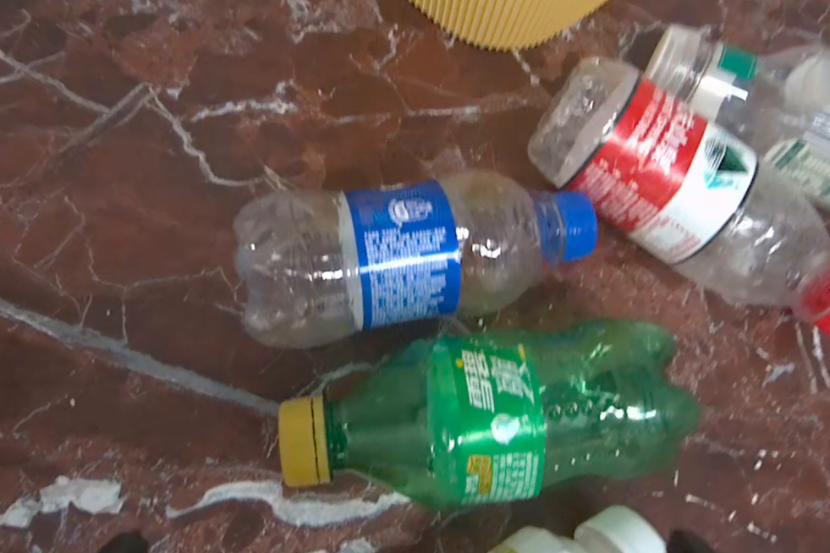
Keeping the green bottle at column 487, row 417 visible while masking the white cap at column 612, row 526, from which side of the image should a card slide in: right or left? Answer: right
After an up-down flip of the picture, where would the green bottle at column 487, row 417 sit relative to the white cap at column 612, row 526: right or left? Answer: left
Suppose the wrist-camera picture is spun 180 degrees. Of the white cap at column 612, row 526 or the green bottle at column 487, row 417, which ends up closer to the image's bottom? Answer: the green bottle
